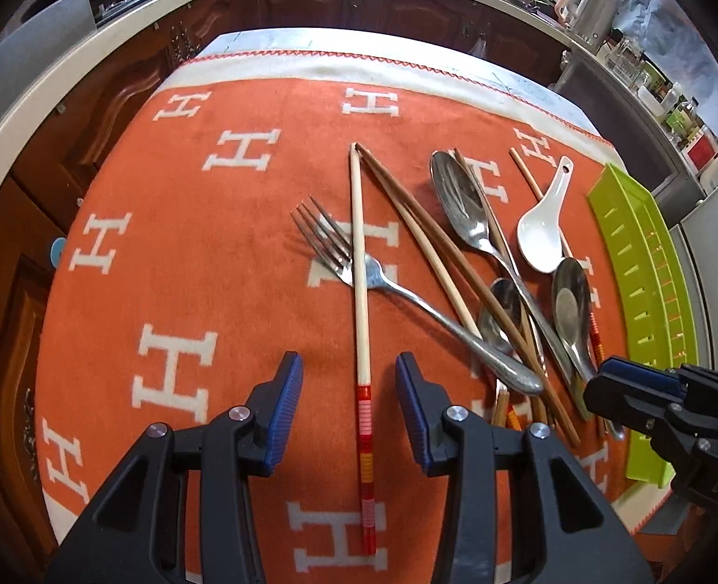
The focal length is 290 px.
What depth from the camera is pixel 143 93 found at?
0.264 meters

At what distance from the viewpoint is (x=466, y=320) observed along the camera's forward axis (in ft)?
0.466

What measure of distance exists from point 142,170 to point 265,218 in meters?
0.119

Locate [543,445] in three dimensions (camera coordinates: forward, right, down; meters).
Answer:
(0.061, 0.054, 0.045)

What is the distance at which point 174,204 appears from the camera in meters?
0.147

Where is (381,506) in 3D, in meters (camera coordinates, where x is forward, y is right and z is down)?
(0.108, 0.012, 0.102)

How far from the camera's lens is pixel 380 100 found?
0.682 feet

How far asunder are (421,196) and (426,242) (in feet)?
0.122

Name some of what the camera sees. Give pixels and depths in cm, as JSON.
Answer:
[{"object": "large steel spoon", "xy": [460, 208], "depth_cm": 15.4}, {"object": "white ceramic soup spoon", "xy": [543, 231], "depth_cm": 17.0}, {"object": "silver metal fork", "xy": [385, 287], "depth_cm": 14.5}, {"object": "deep steel ladle-shaped spoon", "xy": [572, 310], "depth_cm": 15.3}]

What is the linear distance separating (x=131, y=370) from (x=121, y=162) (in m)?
0.170

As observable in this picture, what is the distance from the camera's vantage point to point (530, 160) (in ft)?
0.701

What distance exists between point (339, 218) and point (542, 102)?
1.331 feet

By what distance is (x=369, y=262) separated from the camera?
149 mm

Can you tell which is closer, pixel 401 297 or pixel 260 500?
pixel 260 500

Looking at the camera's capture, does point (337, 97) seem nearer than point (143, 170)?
No

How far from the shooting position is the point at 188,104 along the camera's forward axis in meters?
0.185

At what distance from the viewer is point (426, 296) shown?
14.9 cm

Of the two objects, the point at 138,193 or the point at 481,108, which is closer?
the point at 138,193
